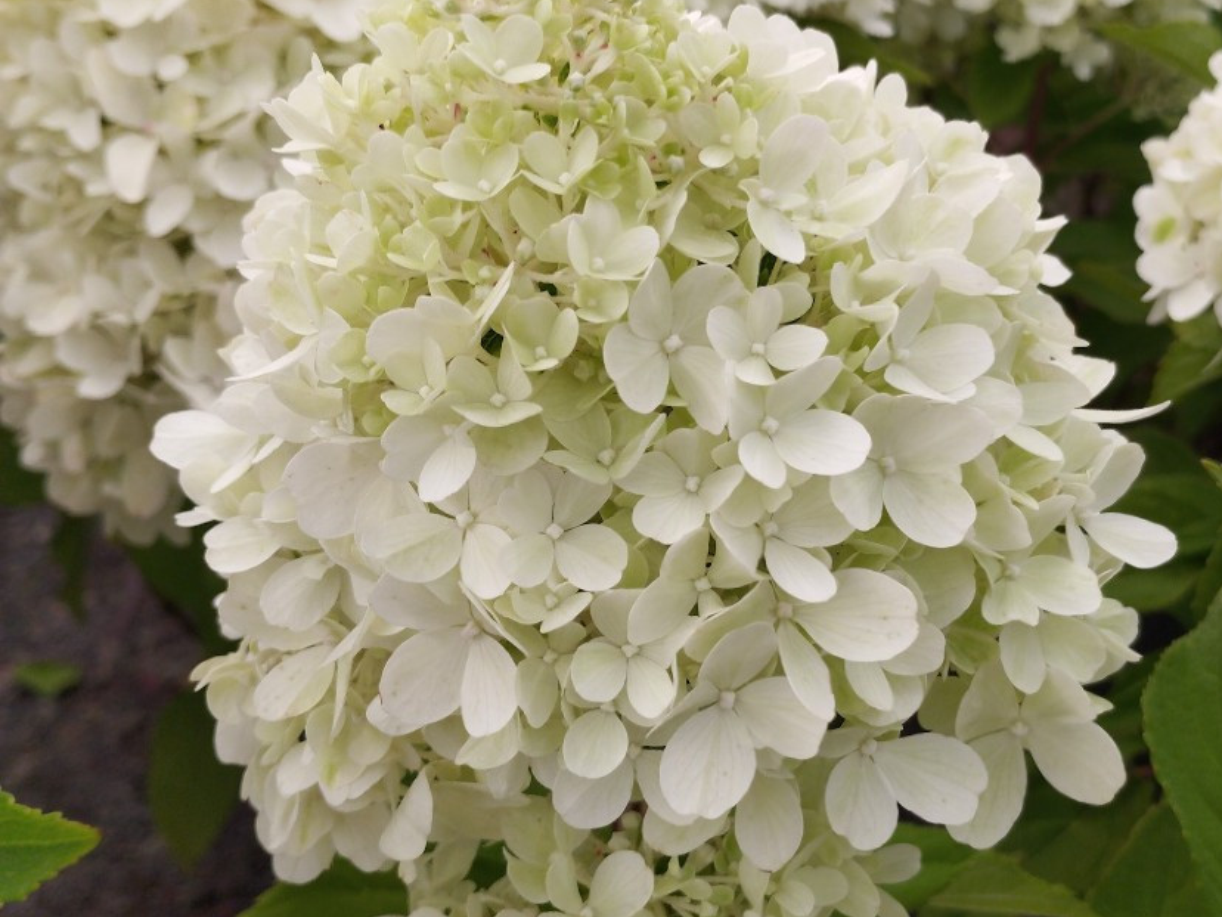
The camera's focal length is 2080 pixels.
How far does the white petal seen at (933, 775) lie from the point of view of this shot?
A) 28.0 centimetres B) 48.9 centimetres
A)
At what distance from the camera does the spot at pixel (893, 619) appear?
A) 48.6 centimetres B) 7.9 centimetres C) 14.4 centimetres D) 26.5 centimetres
D)
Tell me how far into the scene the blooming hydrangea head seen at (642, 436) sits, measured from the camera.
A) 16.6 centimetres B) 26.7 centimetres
B)
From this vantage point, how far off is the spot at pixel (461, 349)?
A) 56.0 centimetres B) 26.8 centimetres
B)
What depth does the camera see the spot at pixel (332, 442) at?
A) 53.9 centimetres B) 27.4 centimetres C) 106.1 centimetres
B)
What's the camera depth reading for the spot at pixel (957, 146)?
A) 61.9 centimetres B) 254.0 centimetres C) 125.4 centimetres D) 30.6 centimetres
D)
